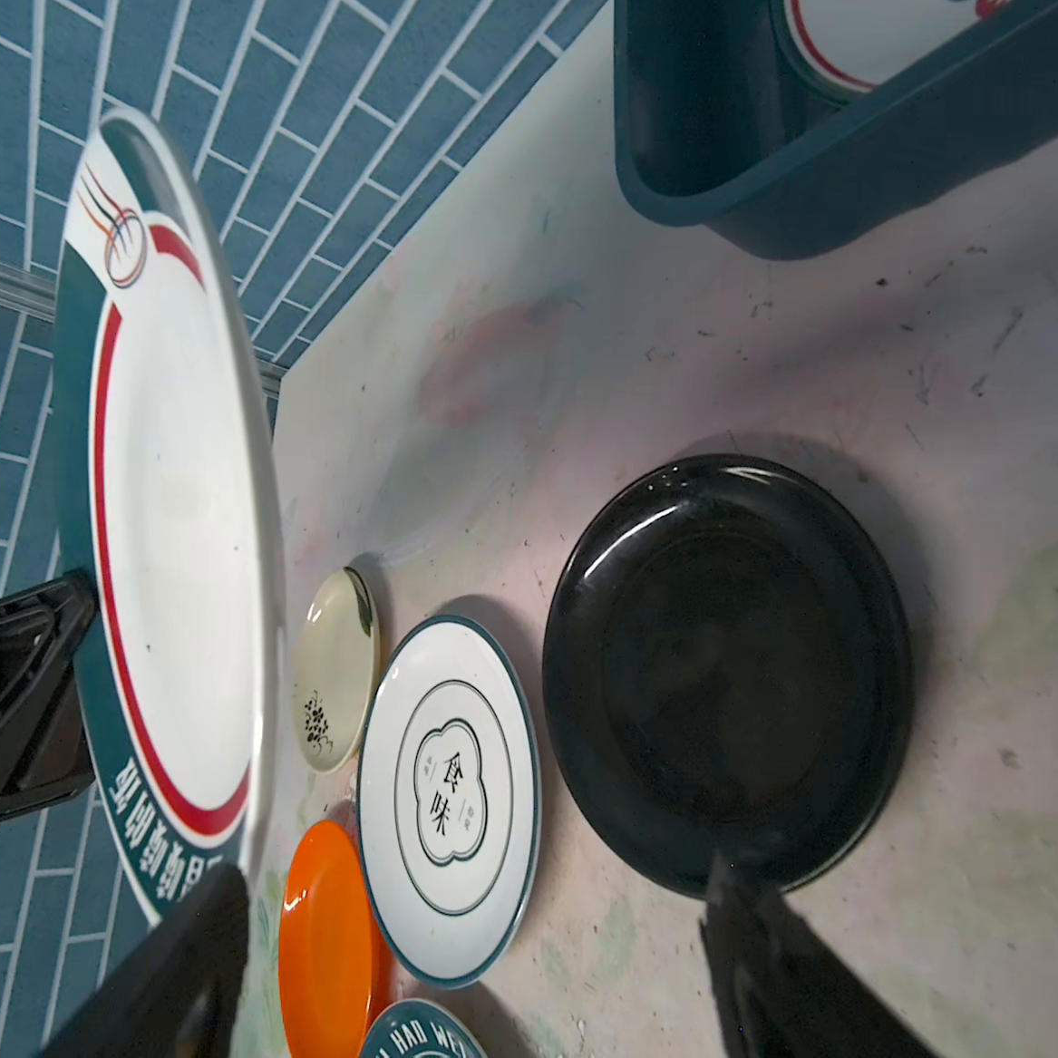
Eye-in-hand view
Query: Width across the black plate at pixel (x=725, y=655), please. I need it in inches. Use a full sentence.
Result: The real-world width of the black plate at pixel (x=725, y=655) is close to 5.6 in.
Query: Please identify which of the teal-banded plate at pixel (x=169, y=516) and the black plate at pixel (x=725, y=655) is nearest the camera. Use a full sentence.
Result: Out of the teal-banded plate at pixel (x=169, y=516) and the black plate at pixel (x=725, y=655), closest to the camera is the teal-banded plate.
